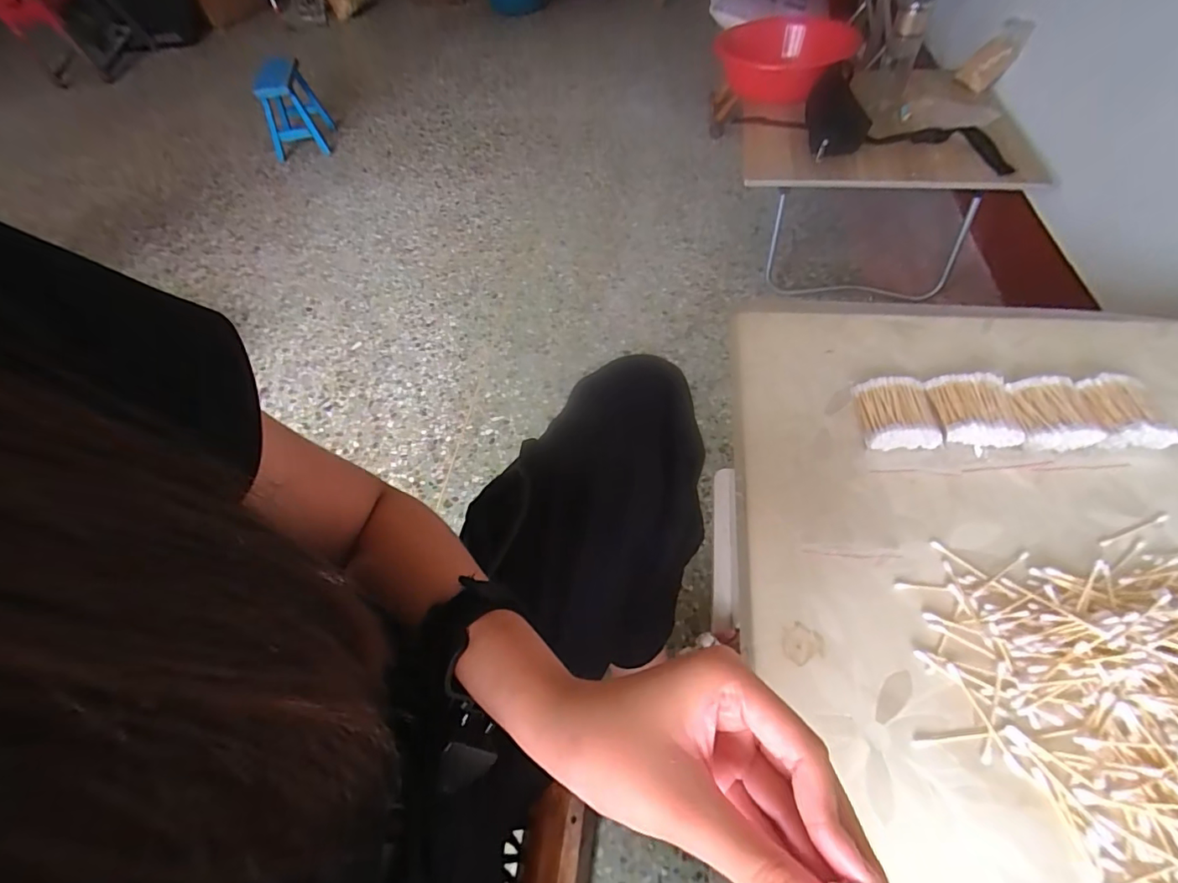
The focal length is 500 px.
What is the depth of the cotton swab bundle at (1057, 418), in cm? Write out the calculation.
Opposite edges: (1007, 384), (1106, 438)
True size ≈ 10.5 cm
Apparent size = √((1106 − 1007)² + (438 − 384)²) = 113 px
Depth = focal length × true size / apparent size = 500 × 10.5 / 113 = 46.5 cm
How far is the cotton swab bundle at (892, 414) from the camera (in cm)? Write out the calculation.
Opposite edges: (853, 388), (942, 443)
True size ≈ 10.1 cm
Apparent size = √((942 − 853)² + (443 − 388)²) = 105 px
Depth = focal length × true size / apparent size = 500 × 10.1 / 105 = 48.1 cm
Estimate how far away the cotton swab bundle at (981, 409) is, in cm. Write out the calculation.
Opposite edges: (949, 374), (982, 454)
True size ≈ 8.2 cm
Apparent size = √((982 − 949)² + (454 − 374)²) = 87 px
Depth = focal length × true size / apparent size = 500 × 8.2 / 87 = 47.1 cm
